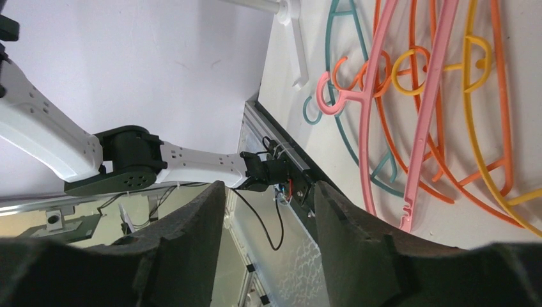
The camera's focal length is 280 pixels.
1. the depth at the point at [344, 106]?
51.1 centimetres
2. I'd like the distance from the camera to the point at [494, 142].
30.7 centimetres
3. Where along the depth axis is the point at [505, 126], counting from the camera?
29.2 centimetres
4. Taking depth into account, what's the distance between the point at [465, 61] and the point at [505, 126]?
8.2 centimetres
5. What is the depth value of the point at [305, 149]?
63.6 centimetres
6. How far away from the viewer does the point at [465, 61] sit?
30.7 centimetres
7. How far away from the viewer does the point at [464, 80] sit?
30.9 centimetres
